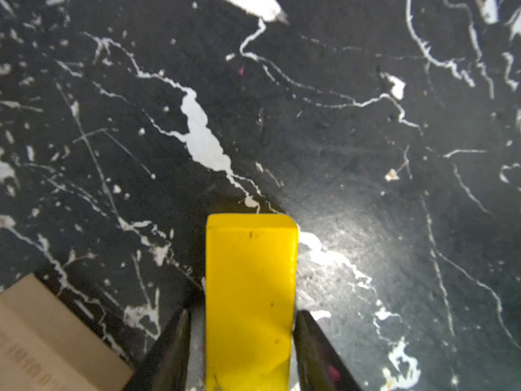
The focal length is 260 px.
**Question:** How far do I need to slide sideways to line up with the yellow block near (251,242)?
**Answer:** Right by 0.1cm

